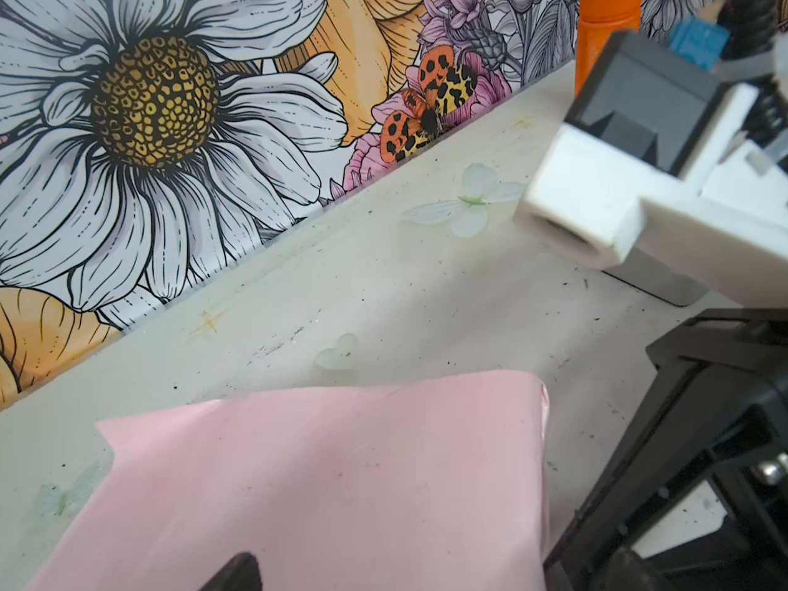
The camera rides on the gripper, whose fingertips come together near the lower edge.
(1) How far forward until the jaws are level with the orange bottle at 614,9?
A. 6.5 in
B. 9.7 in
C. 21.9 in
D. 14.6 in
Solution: D
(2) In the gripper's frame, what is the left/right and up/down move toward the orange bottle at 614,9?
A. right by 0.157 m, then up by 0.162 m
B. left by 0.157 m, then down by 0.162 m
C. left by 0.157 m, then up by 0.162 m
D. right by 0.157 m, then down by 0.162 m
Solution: A
